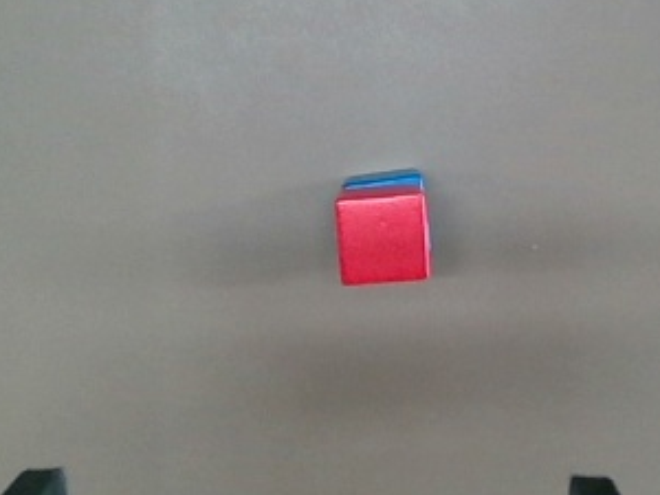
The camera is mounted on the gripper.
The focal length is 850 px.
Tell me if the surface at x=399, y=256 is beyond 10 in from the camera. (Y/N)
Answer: Y
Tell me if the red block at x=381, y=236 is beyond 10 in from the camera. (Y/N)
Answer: Y
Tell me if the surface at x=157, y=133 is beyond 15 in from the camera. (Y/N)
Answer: Y
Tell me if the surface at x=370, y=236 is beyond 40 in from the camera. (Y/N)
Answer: N
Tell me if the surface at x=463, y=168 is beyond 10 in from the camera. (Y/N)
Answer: Y
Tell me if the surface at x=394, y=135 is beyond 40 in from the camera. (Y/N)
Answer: N
